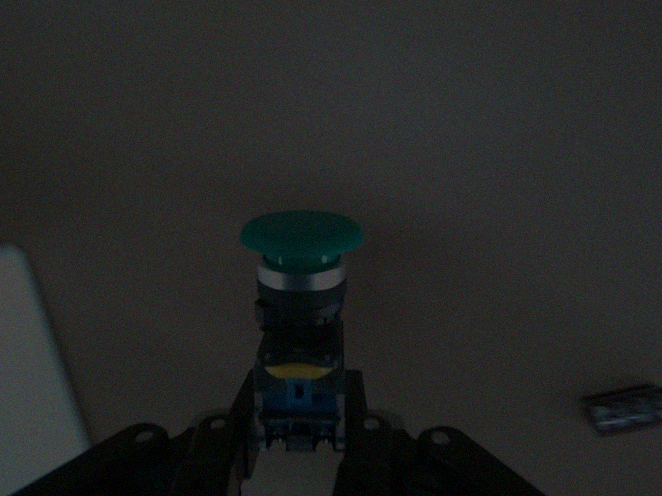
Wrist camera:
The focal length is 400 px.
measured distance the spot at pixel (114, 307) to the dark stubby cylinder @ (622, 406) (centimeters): 45.9
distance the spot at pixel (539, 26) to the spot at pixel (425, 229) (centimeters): 16.8
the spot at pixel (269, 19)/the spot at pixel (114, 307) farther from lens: spot at pixel (114, 307)
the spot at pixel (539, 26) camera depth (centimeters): 28.7
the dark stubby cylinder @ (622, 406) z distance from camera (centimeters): 33.0
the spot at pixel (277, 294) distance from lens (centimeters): 11.9
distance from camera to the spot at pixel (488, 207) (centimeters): 32.2
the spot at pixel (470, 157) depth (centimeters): 31.4
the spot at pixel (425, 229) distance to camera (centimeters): 33.1
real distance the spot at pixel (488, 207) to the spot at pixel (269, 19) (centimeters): 22.5
